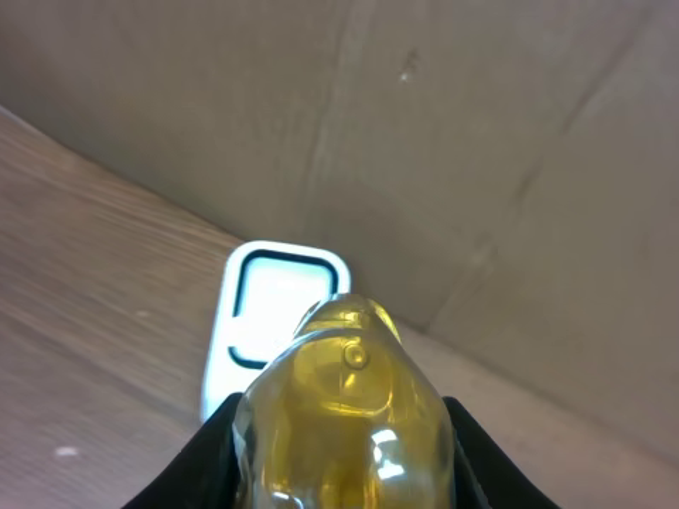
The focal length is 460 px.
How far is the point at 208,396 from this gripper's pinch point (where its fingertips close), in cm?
22.8

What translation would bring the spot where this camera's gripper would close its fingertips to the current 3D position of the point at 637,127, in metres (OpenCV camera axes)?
(0.156, -0.102, 0.142)

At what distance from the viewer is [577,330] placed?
0.344 metres

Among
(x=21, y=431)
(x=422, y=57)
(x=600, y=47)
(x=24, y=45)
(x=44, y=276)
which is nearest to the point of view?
(x=600, y=47)

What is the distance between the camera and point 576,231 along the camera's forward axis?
11.55 inches

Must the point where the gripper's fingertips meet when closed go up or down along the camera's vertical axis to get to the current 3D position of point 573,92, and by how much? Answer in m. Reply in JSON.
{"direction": "up", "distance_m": 0.122}

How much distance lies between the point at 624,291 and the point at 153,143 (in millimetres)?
409

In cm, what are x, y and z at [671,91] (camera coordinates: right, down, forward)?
(16.6, -8.2, 21.9)

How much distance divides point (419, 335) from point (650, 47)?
0.945 feet

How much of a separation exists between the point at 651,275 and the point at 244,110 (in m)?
0.310

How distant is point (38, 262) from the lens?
0.393m

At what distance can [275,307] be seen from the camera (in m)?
0.324

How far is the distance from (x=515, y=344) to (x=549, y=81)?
0.225m

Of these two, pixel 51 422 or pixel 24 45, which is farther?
pixel 24 45

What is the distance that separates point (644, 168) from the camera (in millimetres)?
249

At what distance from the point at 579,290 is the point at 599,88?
148mm

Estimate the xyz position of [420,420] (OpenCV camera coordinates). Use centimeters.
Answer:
(1.3, 2.7, 7.4)

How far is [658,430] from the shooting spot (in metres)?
0.371

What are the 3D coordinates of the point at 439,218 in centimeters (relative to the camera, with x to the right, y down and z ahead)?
(7.4, -2.7, 33.7)

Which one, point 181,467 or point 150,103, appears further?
point 150,103

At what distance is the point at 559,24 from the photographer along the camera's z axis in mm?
223

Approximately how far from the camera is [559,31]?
225 mm

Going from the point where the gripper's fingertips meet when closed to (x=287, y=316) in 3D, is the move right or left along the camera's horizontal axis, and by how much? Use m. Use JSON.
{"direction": "left", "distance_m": 0.039}

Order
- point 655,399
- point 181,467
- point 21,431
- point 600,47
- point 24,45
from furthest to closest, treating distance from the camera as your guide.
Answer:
1. point 24,45
2. point 655,399
3. point 21,431
4. point 600,47
5. point 181,467

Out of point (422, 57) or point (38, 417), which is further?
point (38, 417)

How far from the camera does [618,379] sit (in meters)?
0.356

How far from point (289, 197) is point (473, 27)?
203 millimetres
